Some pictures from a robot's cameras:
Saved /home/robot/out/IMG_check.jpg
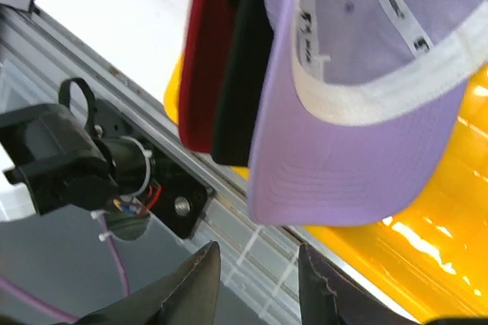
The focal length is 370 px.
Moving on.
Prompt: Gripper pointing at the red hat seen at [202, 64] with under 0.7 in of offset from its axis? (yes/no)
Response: No.

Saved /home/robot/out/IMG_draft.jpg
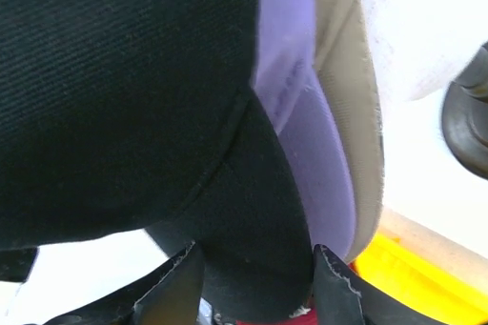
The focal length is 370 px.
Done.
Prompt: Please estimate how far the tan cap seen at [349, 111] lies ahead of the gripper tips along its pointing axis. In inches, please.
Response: Roughly 0.5 in.

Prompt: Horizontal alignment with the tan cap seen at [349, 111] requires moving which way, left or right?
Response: Right.

